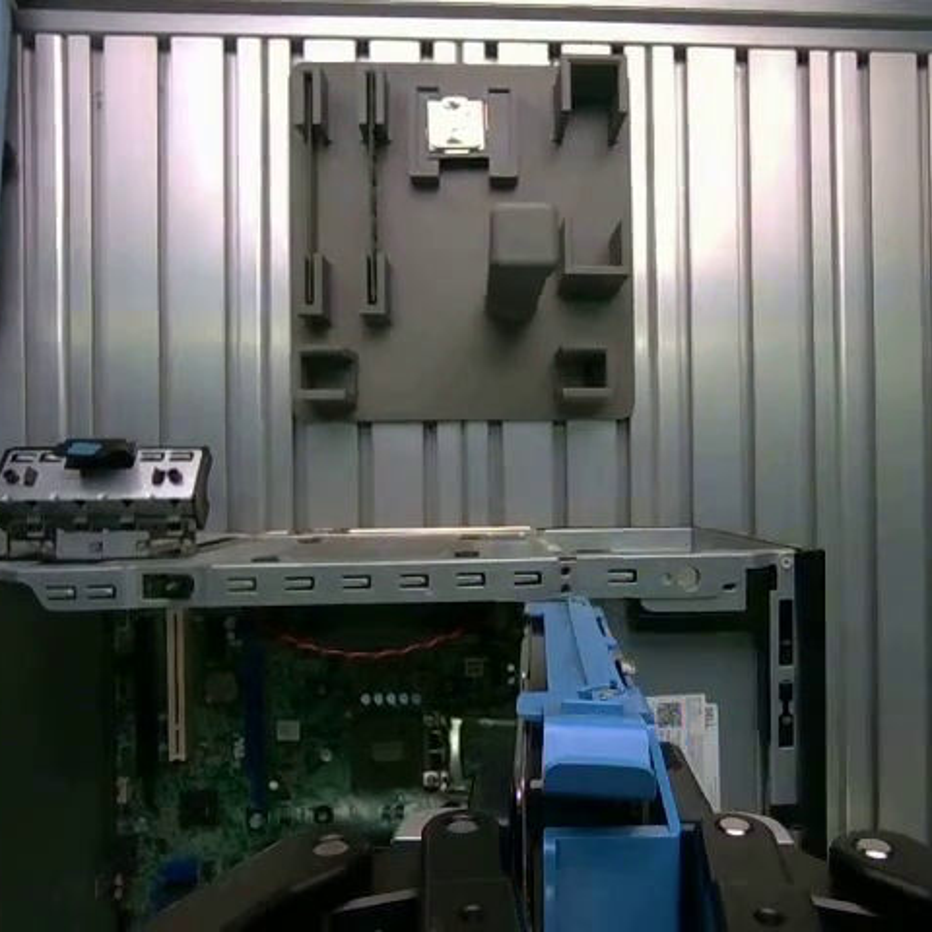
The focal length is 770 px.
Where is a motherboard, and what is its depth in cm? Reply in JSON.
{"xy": [268, 723], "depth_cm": 44.7}
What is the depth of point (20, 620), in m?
0.327
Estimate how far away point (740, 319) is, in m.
0.482
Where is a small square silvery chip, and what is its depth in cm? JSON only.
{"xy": [455, 117], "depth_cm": 45.3}
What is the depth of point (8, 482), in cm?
32.9
